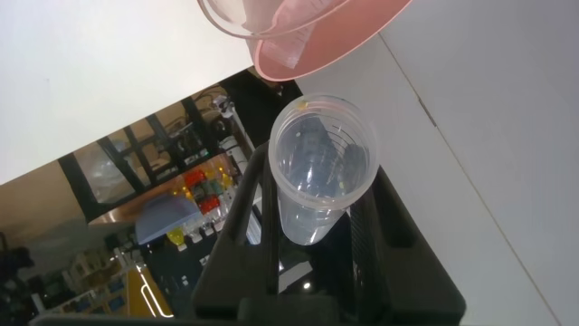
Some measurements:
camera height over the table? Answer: about 0.156 meters
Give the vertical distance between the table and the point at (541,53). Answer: about 0.163 meters
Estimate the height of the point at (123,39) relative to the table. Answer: about 0.000 meters
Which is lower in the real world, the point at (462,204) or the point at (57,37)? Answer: the point at (57,37)
